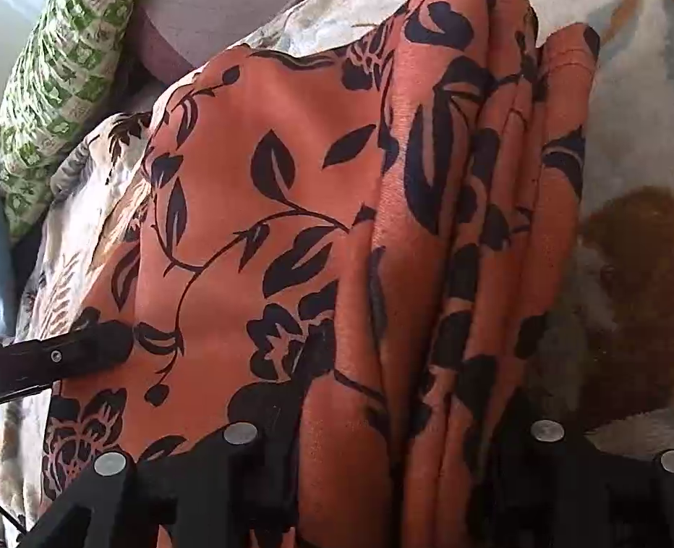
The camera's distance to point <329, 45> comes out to 11.3 in.
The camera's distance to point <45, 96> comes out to 18.3 in.
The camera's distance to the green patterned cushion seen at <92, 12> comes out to 15.5 in.
